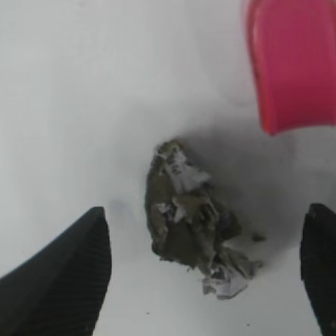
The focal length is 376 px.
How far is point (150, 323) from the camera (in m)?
0.149
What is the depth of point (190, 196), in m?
0.111
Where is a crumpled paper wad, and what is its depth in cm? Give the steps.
Pixel: (189, 217)
Endpoints: (152, 250), (222, 203)
Size in the image = √((222 - 152)² + (250 - 203)²) = 84 px
Physical size ≈ 2.6 cm
Distance from the camera = focal length × physical size / size in the image = 376 × 2.6 / 84 = 11.6 cm
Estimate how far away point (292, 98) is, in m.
0.082
